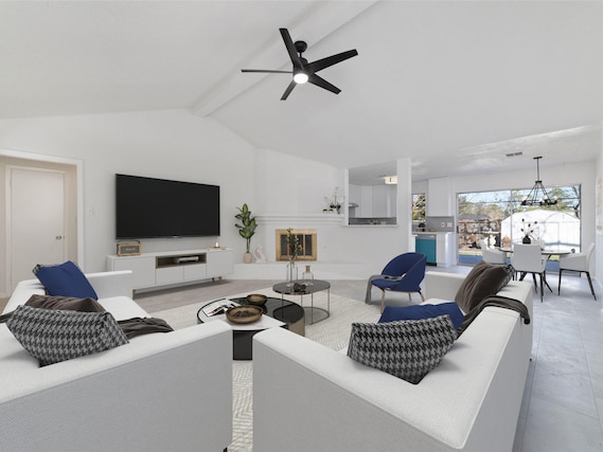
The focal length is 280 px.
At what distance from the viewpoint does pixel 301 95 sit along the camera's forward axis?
399 cm

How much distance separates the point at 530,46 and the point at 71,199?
6.31 meters

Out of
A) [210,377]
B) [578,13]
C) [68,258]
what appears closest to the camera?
[210,377]

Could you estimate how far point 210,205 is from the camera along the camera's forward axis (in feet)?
17.0

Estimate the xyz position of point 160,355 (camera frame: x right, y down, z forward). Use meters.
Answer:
(-0.55, 0.51, 1.10)

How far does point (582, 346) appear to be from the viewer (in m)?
2.51

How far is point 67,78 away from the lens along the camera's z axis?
2.91m

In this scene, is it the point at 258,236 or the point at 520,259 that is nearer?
the point at 520,259

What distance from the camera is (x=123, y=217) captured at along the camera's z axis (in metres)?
4.21

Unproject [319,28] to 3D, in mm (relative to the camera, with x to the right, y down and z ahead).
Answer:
(172, -1894, 2676)

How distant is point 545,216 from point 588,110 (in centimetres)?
423

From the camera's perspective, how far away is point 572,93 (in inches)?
115

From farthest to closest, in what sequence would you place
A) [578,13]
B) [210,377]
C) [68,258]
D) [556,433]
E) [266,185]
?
[266,185], [68,258], [578,13], [556,433], [210,377]

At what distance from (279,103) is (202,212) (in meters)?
2.31

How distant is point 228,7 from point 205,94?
2.12 metres

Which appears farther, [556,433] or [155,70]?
[155,70]

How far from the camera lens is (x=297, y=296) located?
4134 mm

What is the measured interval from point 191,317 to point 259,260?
251cm

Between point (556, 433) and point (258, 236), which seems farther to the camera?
point (258, 236)

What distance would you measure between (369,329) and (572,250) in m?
6.98

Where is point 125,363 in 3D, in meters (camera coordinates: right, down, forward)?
(-0.64, 0.50, 1.02)

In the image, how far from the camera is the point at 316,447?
917 millimetres

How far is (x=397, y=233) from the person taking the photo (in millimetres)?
5295
